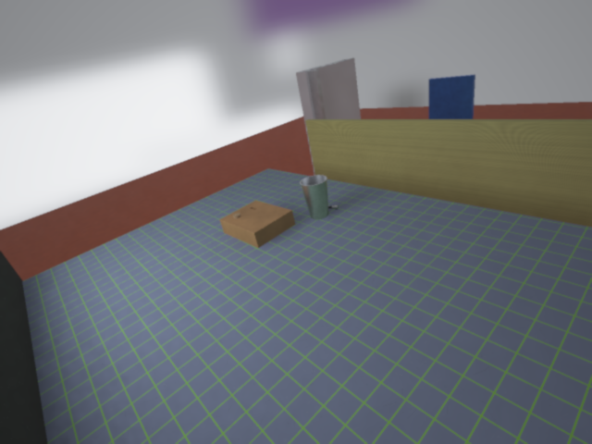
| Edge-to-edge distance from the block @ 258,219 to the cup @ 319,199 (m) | 0.048 |
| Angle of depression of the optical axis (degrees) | 27 |
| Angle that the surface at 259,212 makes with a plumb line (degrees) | 89 |
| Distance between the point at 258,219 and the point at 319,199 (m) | 0.181 |
